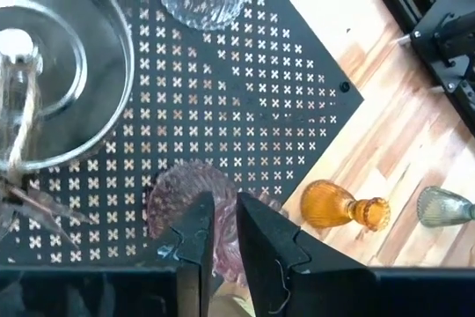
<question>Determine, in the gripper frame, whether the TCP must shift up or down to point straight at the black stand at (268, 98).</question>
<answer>Up</answer>
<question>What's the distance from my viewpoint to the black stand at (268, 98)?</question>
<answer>8.8 inches</answer>
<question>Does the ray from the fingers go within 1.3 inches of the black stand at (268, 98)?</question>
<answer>Nope</answer>
